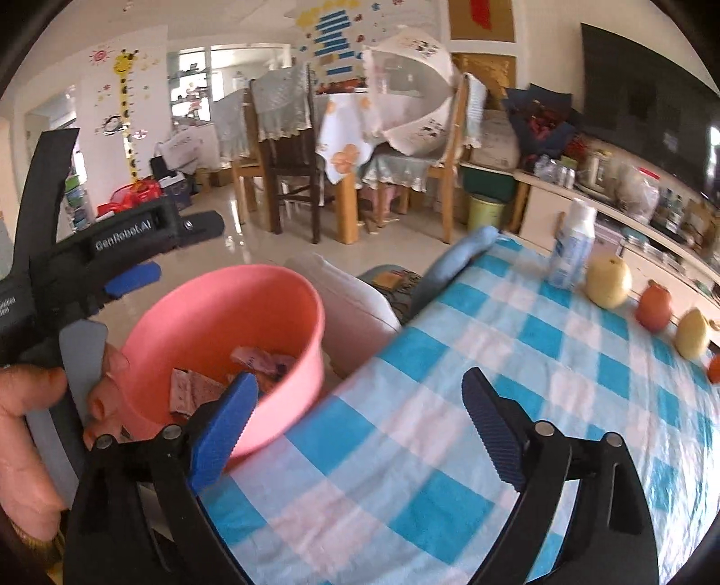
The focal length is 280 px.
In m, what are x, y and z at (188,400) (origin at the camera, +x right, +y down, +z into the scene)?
(-0.191, 0.113, 0.246)

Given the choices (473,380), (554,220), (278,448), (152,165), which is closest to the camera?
(473,380)

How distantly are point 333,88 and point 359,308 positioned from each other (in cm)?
198.2

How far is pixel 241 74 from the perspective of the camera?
288.3 centimetres

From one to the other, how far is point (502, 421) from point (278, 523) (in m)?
0.17

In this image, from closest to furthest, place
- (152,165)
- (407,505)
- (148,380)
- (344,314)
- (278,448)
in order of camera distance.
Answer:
(407,505) < (278,448) < (148,380) < (344,314) < (152,165)

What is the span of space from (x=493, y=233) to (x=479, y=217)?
1058 mm

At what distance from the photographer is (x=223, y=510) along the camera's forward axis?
5.45 inches

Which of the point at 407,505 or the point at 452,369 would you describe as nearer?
the point at 407,505

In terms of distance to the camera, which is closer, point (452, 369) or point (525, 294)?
point (452, 369)

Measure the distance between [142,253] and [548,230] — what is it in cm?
147.9

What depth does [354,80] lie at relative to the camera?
4.253 ft

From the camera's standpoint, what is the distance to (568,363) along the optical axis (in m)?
0.24

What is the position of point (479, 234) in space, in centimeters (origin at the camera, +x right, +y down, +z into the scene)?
(20.5, -11.2, 44.5)

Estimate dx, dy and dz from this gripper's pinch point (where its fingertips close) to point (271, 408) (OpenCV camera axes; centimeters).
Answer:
(-6.3, 3.9, 4.3)

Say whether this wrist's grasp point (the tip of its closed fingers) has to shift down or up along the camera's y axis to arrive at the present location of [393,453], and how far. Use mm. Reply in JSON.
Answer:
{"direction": "down", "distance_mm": 80}

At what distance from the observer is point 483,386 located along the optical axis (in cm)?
9.3

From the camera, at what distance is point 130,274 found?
0.566 feet

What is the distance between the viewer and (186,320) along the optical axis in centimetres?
28.3

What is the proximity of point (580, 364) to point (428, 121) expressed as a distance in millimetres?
1162

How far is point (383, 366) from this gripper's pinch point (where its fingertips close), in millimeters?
127

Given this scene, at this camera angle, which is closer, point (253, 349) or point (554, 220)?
point (253, 349)

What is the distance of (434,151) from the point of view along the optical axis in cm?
121.8

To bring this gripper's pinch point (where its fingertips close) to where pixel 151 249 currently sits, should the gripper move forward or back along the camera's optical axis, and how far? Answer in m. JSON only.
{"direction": "back", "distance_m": 0.037}

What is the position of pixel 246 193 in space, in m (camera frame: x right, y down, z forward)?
(-0.884, -0.799, 1.886)

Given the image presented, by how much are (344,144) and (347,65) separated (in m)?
1.27

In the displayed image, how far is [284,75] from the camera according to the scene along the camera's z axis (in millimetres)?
903
